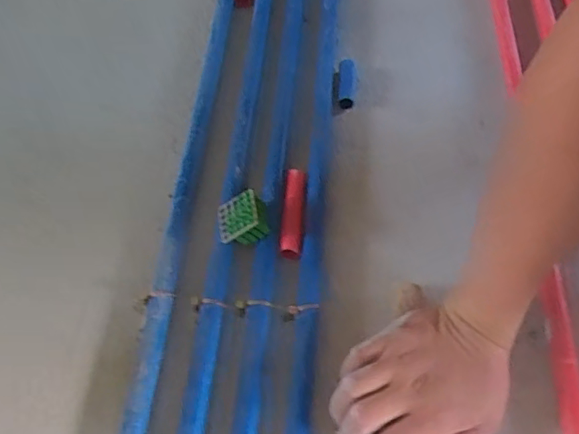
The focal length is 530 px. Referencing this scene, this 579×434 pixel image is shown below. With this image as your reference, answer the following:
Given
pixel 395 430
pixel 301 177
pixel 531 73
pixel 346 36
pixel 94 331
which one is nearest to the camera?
pixel 531 73

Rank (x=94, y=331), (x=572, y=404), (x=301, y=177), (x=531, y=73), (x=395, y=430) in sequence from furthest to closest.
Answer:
(x=301, y=177) → (x=94, y=331) → (x=572, y=404) → (x=395, y=430) → (x=531, y=73)

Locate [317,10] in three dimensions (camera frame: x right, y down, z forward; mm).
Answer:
(37, -275, 707)

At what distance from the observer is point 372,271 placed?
0.52 m

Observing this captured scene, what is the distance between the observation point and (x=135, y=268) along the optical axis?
0.49 metres

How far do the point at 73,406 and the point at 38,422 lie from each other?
29 millimetres

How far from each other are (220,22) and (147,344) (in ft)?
1.36

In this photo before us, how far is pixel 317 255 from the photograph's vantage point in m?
0.52

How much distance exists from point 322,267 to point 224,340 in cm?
11.6

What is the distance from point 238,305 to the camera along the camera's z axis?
470mm

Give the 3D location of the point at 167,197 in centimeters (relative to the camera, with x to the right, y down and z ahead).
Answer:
(-12.5, -2.0, 54.5)

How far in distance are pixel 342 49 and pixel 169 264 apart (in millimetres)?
346

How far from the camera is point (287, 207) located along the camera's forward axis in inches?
20.93

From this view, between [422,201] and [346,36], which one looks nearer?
[422,201]

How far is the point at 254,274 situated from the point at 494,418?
227 millimetres

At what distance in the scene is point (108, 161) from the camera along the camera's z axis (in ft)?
1.91

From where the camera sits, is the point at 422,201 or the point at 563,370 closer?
the point at 563,370

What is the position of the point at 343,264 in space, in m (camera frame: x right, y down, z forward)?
(0.053, 0.046, 0.519)

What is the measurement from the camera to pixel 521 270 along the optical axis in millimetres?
384

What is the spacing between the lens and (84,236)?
530 mm

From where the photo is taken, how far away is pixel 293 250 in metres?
0.50

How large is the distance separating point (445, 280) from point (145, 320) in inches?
11.39

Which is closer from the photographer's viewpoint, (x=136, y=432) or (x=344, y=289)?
(x=136, y=432)
